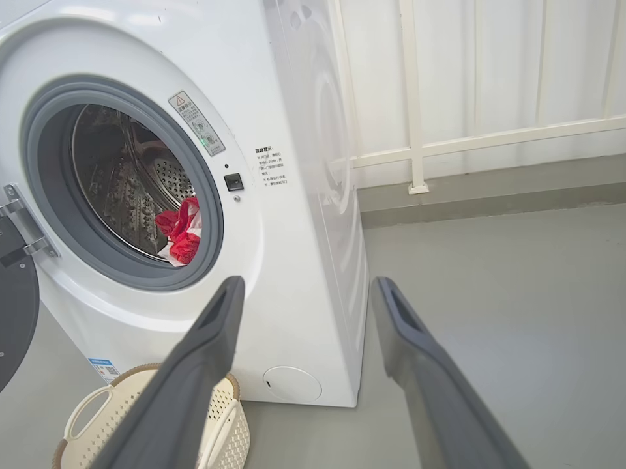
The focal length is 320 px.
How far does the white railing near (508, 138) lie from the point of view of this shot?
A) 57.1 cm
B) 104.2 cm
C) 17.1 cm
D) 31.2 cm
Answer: B) 104.2 cm
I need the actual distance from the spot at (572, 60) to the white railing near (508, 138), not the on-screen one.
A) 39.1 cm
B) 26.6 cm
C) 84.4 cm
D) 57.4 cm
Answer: B) 26.6 cm
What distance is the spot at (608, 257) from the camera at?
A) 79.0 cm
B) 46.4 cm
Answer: A) 79.0 cm
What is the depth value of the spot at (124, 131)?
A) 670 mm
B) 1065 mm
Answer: A) 670 mm
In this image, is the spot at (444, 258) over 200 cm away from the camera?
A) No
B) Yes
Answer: A) No
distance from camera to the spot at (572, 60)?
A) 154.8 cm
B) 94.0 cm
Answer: B) 94.0 cm
